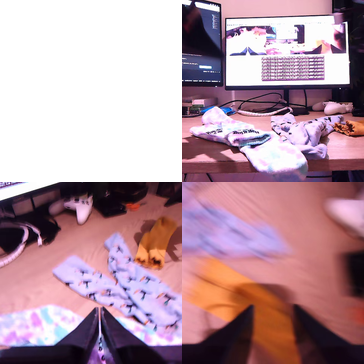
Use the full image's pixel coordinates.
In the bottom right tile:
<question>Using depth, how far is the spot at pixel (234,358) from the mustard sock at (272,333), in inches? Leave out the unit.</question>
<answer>7.5</answer>
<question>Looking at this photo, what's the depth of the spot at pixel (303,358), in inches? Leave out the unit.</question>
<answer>4.1</answer>
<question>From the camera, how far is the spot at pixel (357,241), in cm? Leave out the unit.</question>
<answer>36.1</answer>
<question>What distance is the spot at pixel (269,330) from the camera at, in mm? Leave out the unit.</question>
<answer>265</answer>
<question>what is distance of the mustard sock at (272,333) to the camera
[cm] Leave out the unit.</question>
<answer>26.5</answer>
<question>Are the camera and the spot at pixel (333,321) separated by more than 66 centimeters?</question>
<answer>No.</answer>
